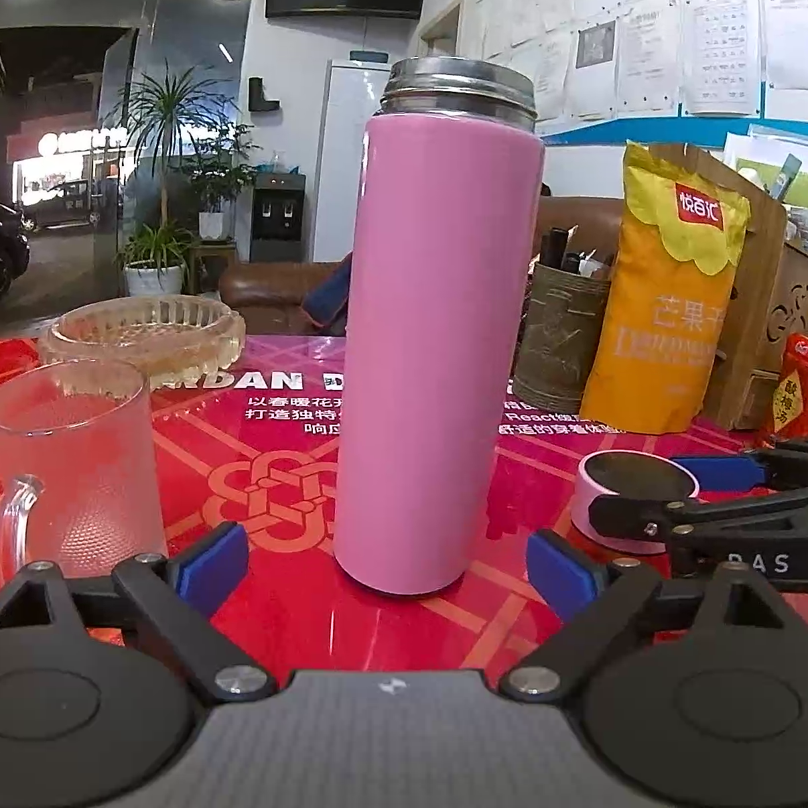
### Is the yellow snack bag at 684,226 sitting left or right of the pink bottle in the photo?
right

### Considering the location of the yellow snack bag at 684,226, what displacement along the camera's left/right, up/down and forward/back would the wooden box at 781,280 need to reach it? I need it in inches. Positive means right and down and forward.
[-6.1, -0.9, -1.4]

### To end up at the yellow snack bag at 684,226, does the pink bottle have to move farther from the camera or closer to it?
farther

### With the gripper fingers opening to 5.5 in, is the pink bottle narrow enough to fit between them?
yes

